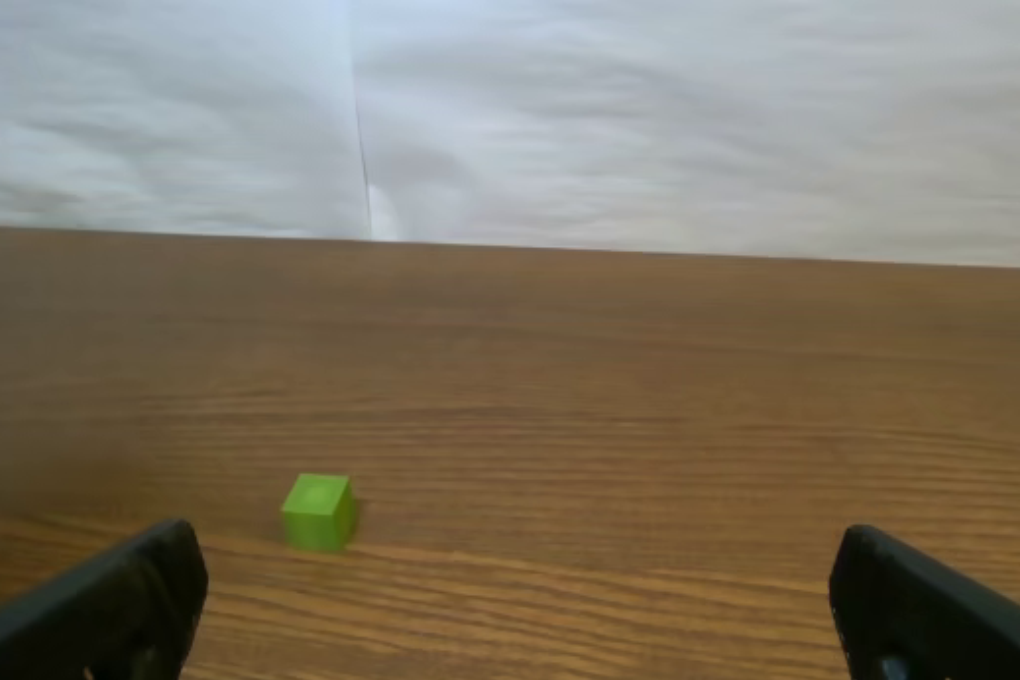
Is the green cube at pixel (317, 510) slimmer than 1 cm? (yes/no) no
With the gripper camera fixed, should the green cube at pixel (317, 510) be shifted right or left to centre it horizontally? right
